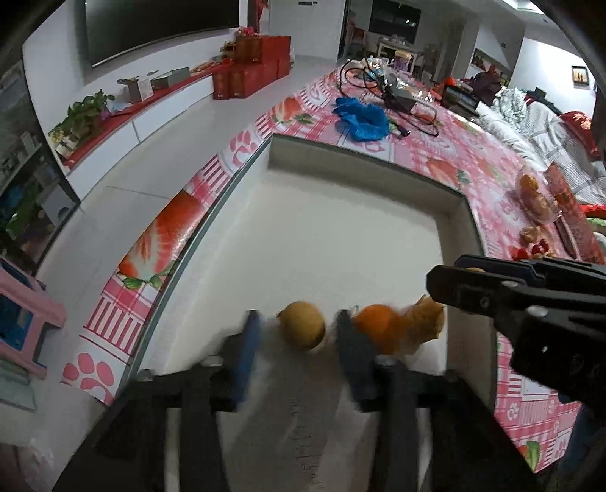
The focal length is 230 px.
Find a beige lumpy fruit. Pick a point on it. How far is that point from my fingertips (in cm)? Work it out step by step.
Where the fingertips would meet: at (296, 318), depth ≈ 13.1 cm
Beige lumpy fruit: at (302, 321), depth ≈ 12.1 cm
Forward = object depth - fingertip depth = 12.1 - 13.1 = -1.0 cm
Right of the fingertips ≈ 0.3 cm
Down from the fingertips ≈ -0.1 cm
Straight-line distance = √(forward² + right² + down²) = √((-1.0)² + 0.3² + (-0.1)²) = 1.0 cm
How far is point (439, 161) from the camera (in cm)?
27.7
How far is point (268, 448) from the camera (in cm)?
9.7
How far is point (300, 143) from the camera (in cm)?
20.0
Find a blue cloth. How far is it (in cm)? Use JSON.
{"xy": [367, 122], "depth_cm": 29.7}
